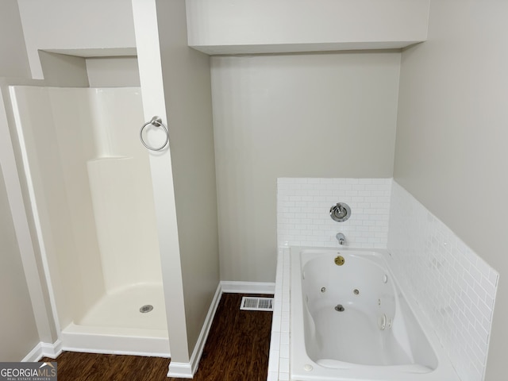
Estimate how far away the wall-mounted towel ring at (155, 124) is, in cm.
162.3
